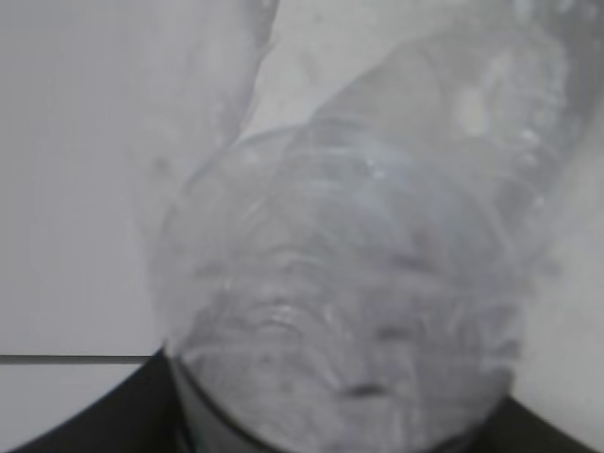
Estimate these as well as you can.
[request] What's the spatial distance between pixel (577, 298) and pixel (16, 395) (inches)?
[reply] Around 14.0 inches
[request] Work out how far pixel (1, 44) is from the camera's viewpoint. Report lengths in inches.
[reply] Around 12.0 inches
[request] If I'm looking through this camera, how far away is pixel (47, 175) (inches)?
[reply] Around 12.9 inches
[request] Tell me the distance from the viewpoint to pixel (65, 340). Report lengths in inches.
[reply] Around 13.6 inches
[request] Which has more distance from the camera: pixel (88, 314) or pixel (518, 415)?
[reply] Pixel (88, 314)
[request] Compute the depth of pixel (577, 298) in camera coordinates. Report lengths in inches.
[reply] Around 8.3 inches
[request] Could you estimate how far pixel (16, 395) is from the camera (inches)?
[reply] Around 12.9 inches
